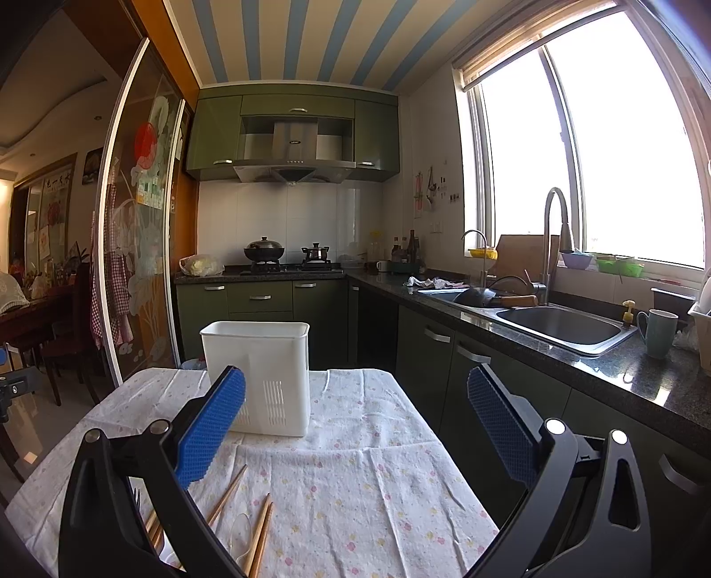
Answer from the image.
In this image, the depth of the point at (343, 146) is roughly two hundred twenty-six centimetres.
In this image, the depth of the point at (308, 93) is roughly one hundred eighty-two centimetres.
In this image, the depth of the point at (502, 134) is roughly one hundred twenty-seven centimetres.
